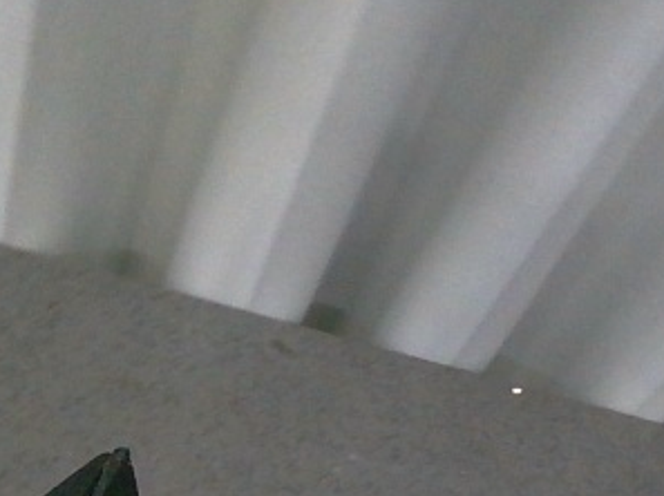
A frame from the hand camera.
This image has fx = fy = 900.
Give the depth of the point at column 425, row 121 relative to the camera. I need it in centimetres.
53.5 centimetres
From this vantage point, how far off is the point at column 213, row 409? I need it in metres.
0.509 metres
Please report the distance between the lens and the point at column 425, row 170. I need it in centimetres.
56.2 centimetres
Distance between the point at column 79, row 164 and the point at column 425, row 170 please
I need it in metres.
0.208 metres
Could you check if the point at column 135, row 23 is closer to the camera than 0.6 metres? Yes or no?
yes
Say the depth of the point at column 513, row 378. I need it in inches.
25.3 inches
